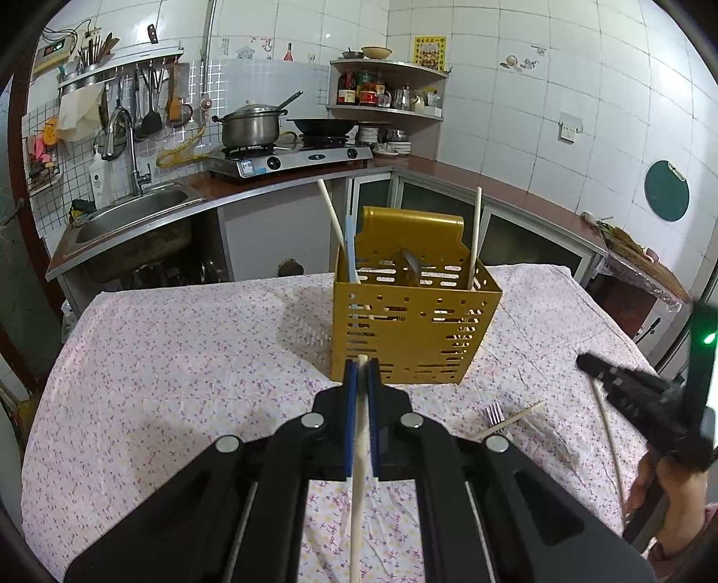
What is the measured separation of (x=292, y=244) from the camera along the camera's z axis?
3.874ft

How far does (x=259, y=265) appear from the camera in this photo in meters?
1.079

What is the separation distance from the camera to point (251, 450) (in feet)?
0.209

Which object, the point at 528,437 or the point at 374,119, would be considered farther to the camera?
the point at 374,119

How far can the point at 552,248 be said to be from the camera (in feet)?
3.129

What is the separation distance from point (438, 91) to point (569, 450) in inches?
76.96

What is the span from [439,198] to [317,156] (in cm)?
61.4

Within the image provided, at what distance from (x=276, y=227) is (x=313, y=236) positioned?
228 millimetres

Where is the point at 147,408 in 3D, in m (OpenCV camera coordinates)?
(-0.234, 0.126, 0.218)

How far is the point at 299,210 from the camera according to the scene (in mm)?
1117

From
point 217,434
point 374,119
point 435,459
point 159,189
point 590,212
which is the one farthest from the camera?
point 374,119

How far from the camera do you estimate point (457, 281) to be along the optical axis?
0.306m

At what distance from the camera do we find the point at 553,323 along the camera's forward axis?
0.395m

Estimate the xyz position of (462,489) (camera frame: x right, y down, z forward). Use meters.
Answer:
(0.022, 0.043, 0.046)

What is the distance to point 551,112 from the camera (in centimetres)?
102.7

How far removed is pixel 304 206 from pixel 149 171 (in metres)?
0.729

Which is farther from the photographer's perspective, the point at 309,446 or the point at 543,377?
the point at 543,377
